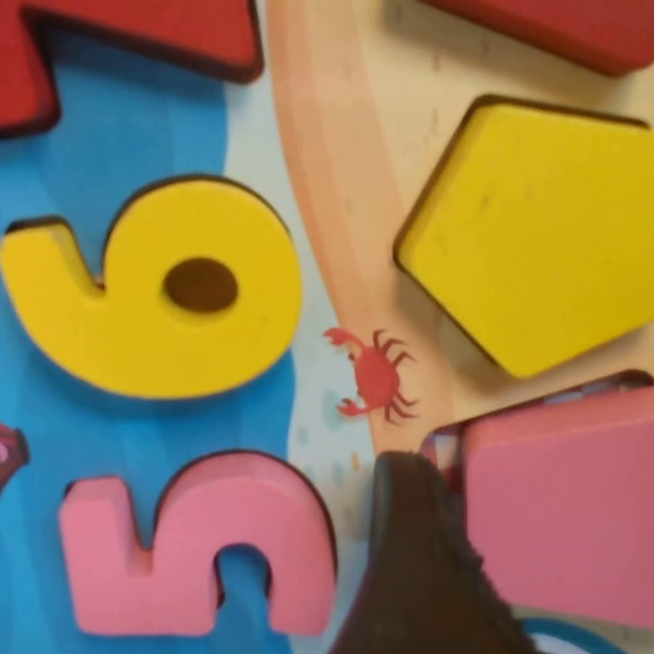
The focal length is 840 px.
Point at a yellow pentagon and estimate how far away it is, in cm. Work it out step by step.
Pixel: (544, 227)
Edge pixels: (489, 355), (620, 119)
Span in pixels = sqrt((620 - 489)^2 + (355 - 119)^2) = 270 px
Physical span: about 3.3 cm
Depth = focal length * physical span / span in pixels = 840 * 3.3 / 270 = 10.3 cm
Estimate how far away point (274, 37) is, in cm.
10.8
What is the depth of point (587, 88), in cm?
10.9
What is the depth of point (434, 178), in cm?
11.2
